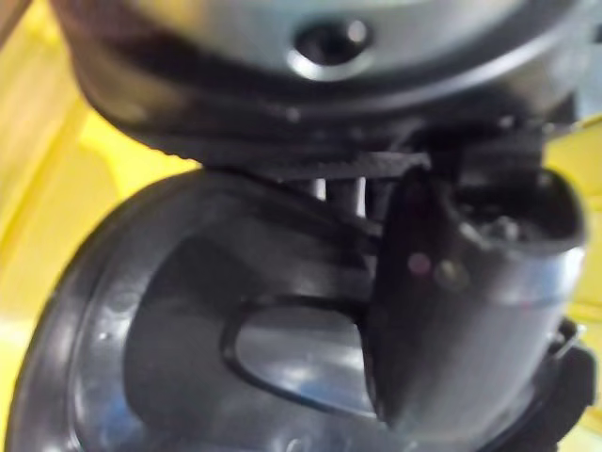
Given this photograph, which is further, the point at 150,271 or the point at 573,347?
the point at 573,347

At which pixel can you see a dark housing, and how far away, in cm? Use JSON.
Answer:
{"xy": [169, 320], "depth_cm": 7.3}

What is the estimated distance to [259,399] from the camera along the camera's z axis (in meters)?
0.08

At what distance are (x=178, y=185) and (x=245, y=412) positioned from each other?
0.07m

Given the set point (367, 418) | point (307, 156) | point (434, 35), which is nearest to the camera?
point (434, 35)

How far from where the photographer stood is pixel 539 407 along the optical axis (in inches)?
3.94

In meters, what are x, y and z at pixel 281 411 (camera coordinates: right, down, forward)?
(-0.010, 0.051, 0.084)

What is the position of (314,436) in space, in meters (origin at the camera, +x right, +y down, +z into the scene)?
(0.000, 0.059, 0.084)

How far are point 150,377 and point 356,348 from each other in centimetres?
5.6

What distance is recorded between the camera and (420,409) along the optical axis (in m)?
0.06

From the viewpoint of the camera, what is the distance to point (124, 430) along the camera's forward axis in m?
0.07

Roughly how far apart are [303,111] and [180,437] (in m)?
0.09

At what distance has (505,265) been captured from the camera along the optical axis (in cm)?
4.4

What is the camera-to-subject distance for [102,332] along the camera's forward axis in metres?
0.07

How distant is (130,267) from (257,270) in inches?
1.20

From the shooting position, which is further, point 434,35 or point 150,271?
point 150,271

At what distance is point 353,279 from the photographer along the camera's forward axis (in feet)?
0.26

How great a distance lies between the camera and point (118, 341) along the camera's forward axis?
2.72 inches
